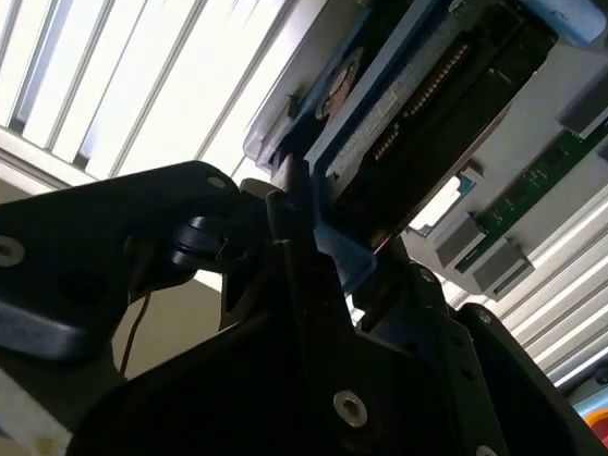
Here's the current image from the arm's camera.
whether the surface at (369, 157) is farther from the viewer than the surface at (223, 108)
nope
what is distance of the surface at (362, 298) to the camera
Around 12.5 cm.
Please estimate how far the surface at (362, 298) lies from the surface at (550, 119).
19.2 cm
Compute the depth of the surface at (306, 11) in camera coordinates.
Looks like 22.5 cm.
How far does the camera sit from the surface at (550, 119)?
I'd say 24.3 cm.
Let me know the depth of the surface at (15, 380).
It's 6.0 cm away.
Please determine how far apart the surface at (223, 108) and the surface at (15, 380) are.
~21.5 cm
